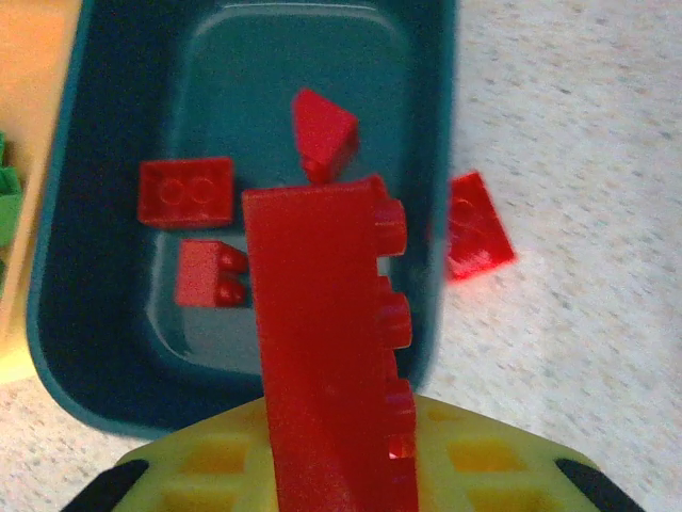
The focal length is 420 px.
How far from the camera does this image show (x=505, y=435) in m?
0.070

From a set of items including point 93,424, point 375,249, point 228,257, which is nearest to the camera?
point 375,249

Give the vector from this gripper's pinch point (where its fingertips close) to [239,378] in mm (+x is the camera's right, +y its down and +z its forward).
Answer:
(-55, 27, 124)

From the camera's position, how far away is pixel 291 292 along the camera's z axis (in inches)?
2.43

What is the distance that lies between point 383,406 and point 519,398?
173 millimetres

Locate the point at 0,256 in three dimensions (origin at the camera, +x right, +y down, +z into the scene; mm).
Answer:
(-191, -2, 230)

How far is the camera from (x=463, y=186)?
0.667 ft

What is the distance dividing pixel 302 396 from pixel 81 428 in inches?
8.76

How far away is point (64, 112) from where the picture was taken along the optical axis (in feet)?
0.579

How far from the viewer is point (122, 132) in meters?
0.209

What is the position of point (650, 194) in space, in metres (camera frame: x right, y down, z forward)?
(0.162, -0.034, 0.217)

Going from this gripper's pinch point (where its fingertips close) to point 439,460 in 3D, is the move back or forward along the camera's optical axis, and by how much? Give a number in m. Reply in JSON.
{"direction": "back", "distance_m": 0.030}

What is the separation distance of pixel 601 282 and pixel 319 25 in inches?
8.26

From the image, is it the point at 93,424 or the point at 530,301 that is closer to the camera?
the point at 93,424

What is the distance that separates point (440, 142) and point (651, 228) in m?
0.137

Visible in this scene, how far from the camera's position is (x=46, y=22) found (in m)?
0.249

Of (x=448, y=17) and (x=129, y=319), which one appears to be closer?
(x=448, y=17)

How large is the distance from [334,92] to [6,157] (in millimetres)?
195

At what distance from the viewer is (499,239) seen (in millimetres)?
198

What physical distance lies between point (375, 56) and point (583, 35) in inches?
4.59

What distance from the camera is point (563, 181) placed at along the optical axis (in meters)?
0.221

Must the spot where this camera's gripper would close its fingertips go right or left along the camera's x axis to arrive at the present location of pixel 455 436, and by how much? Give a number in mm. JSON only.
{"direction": "right", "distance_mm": 18}

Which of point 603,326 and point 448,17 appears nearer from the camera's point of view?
point 448,17

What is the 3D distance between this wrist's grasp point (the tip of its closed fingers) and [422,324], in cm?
7.2

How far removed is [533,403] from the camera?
208 millimetres

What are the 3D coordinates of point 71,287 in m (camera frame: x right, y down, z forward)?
(-0.121, 0.012, 0.186)

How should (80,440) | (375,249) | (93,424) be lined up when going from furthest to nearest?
(80,440), (93,424), (375,249)
